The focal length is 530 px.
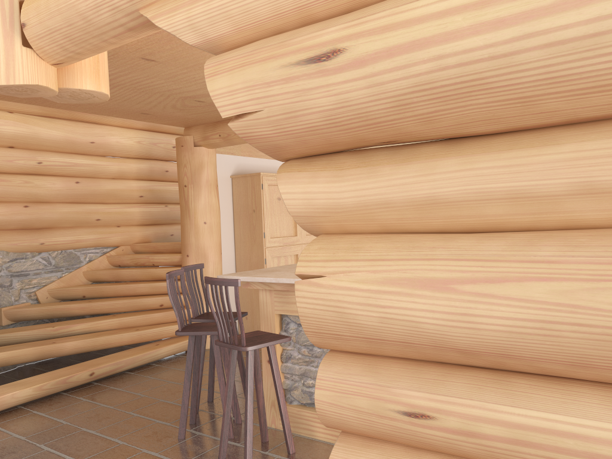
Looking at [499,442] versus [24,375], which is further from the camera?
[24,375]

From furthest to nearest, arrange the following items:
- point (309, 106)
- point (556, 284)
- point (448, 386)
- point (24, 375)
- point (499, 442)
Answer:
1. point (24, 375)
2. point (309, 106)
3. point (448, 386)
4. point (499, 442)
5. point (556, 284)

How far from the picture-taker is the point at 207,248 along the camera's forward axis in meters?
7.29

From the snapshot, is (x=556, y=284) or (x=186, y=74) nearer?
(x=556, y=284)

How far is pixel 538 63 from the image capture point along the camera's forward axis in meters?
1.46

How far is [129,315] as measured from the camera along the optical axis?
6.80 meters

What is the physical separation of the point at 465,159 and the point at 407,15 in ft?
1.64

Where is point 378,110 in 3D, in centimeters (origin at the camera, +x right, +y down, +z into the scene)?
(24, -40, 179)

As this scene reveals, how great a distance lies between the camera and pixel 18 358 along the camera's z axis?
5.55 metres

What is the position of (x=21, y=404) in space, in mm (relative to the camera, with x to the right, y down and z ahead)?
(-2794, 1721, 5199)

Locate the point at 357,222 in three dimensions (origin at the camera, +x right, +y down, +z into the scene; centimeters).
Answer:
(19, -3, 200)

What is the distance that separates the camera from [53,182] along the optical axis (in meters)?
6.98

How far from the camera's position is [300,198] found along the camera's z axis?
2.10 metres

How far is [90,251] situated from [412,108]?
6.78 metres

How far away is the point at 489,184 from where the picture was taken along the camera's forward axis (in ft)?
5.47

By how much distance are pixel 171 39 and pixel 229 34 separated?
1739 millimetres

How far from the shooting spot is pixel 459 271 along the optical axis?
5.36 ft

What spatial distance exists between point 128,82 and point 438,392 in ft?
13.9

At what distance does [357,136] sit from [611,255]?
2.96ft

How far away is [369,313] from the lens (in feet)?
5.94

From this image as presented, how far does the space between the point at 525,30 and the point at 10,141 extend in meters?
6.66

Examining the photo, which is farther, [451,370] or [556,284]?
[451,370]

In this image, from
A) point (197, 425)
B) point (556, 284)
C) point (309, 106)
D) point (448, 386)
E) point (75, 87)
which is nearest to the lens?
point (556, 284)
